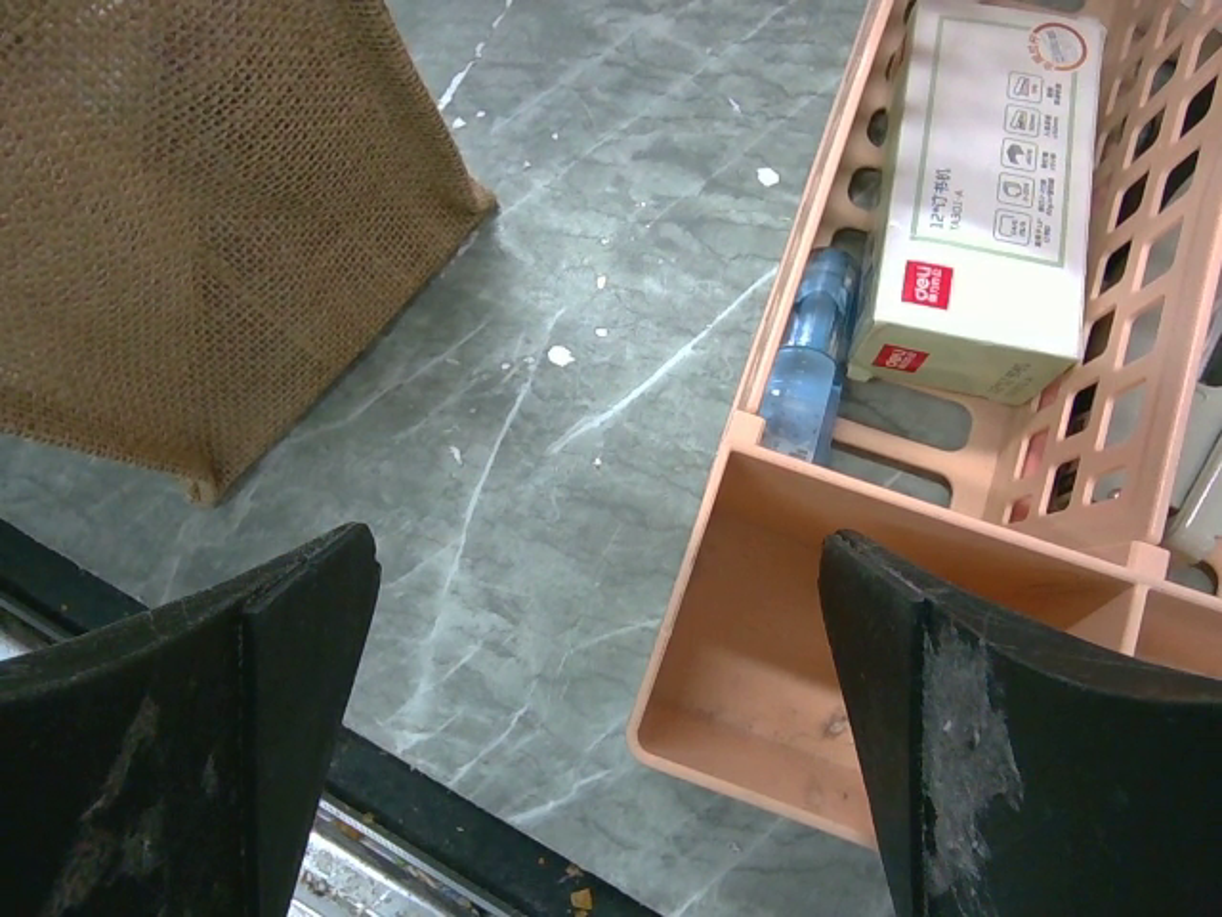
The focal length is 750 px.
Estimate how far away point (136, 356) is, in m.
0.191
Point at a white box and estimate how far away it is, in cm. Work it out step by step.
Position in the image: (974, 287)
Endpoints: (884, 187), (1087, 217)
Span in pixels = √((1087 − 884)² + (217 − 187)²) = 205 px
Real span ≈ 5.6 cm
Depth = focal length × real span ÷ span in pixels = 750 × 5.6 ÷ 205 = 20.5 cm
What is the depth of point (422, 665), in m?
0.229
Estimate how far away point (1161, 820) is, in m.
0.061
